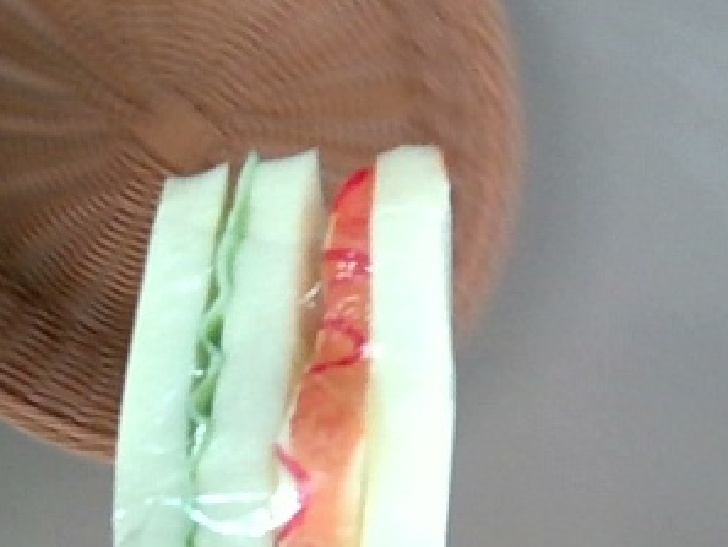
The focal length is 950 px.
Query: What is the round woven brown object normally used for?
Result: Holding or serving items such as bread or fruit.
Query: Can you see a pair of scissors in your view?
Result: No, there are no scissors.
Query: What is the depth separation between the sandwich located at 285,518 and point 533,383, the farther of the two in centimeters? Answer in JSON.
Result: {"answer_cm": 33.9}
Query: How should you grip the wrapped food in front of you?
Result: Hold it gently so that the layers aren't squashed and the wrapping doesn't tear.
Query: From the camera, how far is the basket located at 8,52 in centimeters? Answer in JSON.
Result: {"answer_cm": 44.0}
